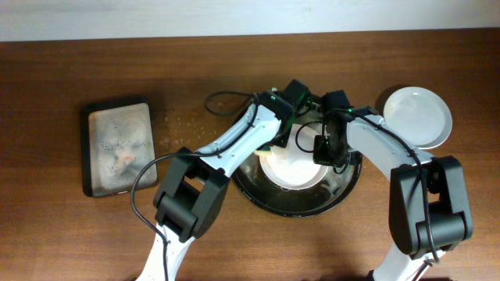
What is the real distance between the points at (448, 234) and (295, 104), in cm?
36.0
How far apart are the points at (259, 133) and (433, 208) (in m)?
0.28
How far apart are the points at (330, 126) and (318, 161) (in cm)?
15.3
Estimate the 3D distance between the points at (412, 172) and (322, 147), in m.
0.37
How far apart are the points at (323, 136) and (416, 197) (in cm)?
39.3
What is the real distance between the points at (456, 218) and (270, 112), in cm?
33.1
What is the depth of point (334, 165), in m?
0.85
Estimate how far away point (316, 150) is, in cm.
84.8
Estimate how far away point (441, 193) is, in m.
0.53
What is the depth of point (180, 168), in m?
0.53
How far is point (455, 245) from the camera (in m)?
0.51
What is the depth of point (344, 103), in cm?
75.5
